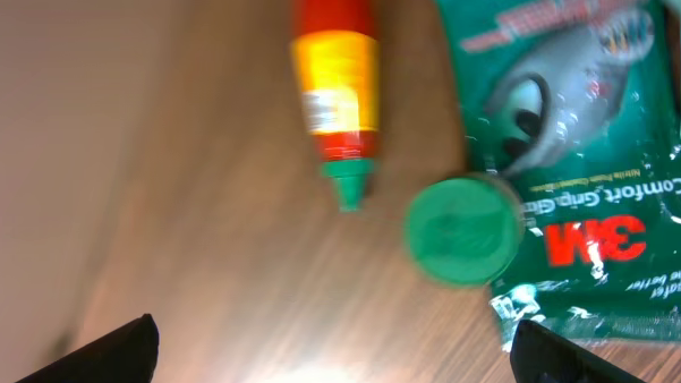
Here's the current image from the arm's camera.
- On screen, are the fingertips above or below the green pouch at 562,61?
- below
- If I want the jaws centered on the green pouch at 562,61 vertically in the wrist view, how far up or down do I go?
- up 5.4 cm
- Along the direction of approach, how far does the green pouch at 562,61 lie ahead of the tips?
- 21.1 cm
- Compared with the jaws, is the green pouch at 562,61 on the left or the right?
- right
